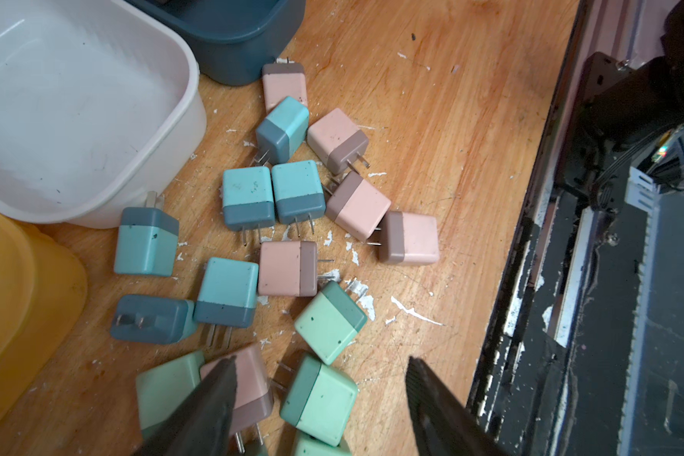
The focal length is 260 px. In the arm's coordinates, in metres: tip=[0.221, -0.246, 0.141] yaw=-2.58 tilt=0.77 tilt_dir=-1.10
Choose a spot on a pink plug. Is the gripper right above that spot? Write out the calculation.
Pink plug: at (252, 381)
Where the gripper would land: (305, 339)
Error right in the image ≈ -0.038 m
Error up in the image ≈ -0.025 m
Image right, in the arm's axes = (cos(yaw), sin(yaw)) = (cos(-2.58), sin(-2.58)) = (-0.846, -0.533)
Image up, in the arm's axes = (-sin(yaw), cos(yaw)) = (0.533, -0.846)
Move = error right · image right + error up · image up = -0.038 · (-0.846, -0.533) + (-0.025) · (0.533, -0.846) = (0.019, 0.041) m
Target = tip + move = (0.221, -0.246) + (0.019, 0.041) = (0.240, -0.205) m
Length of the move = √(0.019² + 0.041²) = 0.045 m
Lined up (within 0.02 m)? 0.045 ≥ 0.02, so no
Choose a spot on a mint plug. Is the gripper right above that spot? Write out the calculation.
Mint plug: at (318, 397)
Where the gripper would land: (305, 339)
Error right in the image ≈ 0.009 m
Error up in the image ≈ -0.035 m
Image right, in the arm's axes = (cos(yaw), sin(yaw)) = (cos(-2.58), sin(-2.58)) = (-0.846, -0.533)
Image up, in the arm's axes = (-sin(yaw), cos(yaw)) = (0.533, -0.846)
Move = error right · image right + error up · image up = 0.009 · (-0.846, -0.533) + (-0.035) · (0.533, -0.846) = (-0.026, 0.025) m
Target = tip + move = (0.221, -0.246) + (-0.026, 0.025) = (0.195, -0.221) m
Length of the move = √((-0.026)² + 0.025²) = 0.036 m
Lined up (within 0.02 m)? 0.036 ≥ 0.02, so no
